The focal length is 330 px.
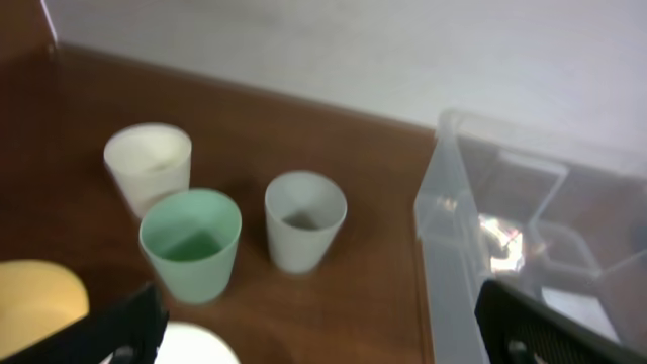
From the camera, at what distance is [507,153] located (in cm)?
40.4

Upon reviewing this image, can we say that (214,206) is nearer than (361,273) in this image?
Yes

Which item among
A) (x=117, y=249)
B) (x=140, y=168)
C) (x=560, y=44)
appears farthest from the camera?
(x=560, y=44)

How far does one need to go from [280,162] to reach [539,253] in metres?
0.37

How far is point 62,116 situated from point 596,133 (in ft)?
2.89

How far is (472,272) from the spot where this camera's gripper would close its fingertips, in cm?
17.5

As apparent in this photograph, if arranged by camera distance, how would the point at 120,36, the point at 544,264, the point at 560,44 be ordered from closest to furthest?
the point at 544,264, the point at 560,44, the point at 120,36

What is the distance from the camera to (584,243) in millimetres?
454

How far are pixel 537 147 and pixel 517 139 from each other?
0.094 ft

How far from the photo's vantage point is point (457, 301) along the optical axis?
0.28 m

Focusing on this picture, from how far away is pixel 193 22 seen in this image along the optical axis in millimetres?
566

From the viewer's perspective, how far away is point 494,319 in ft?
0.28

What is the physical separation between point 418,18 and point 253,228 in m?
0.41

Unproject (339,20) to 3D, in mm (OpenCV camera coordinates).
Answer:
(24, -264, 532)

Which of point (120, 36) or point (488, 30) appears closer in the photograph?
point (488, 30)

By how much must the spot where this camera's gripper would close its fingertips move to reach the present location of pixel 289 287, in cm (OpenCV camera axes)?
(-3.4, 7.2, 23.7)

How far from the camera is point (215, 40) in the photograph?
58.1 cm

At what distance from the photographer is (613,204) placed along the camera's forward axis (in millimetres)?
425

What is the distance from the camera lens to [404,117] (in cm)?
62.4

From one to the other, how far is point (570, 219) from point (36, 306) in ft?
2.01

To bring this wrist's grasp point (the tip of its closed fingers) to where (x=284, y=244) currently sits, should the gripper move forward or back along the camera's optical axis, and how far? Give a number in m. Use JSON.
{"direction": "forward", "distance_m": 0.205}

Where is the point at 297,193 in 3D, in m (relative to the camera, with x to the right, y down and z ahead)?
(-0.028, 0.011, 0.346)

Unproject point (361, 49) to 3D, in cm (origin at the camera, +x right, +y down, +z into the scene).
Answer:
(6.3, -22.7, 55.6)

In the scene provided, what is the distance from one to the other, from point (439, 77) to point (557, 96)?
20.7cm

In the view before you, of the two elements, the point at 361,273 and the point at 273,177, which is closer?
the point at 361,273

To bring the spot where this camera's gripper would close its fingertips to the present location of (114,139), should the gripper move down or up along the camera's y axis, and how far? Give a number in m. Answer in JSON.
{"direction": "up", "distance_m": 0.077}

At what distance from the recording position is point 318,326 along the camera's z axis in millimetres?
309
